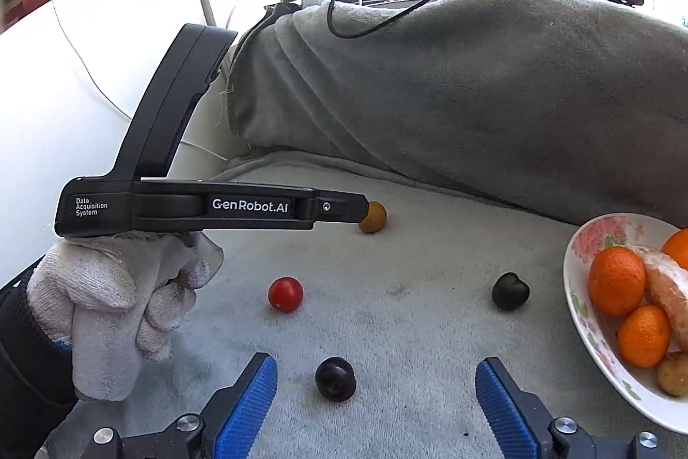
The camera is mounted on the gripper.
Along the viewing direction, how far away is the dark heart-shaped fruit?
(A) 373 mm (B) 186 mm (C) 747 mm
Answer: B
How wide does the dark round plum measure?
(A) 21 mm (B) 43 mm
Answer: A
The dark round plum is how far from the camera?
(A) 326 mm (B) 161 mm (C) 229 mm
Answer: B
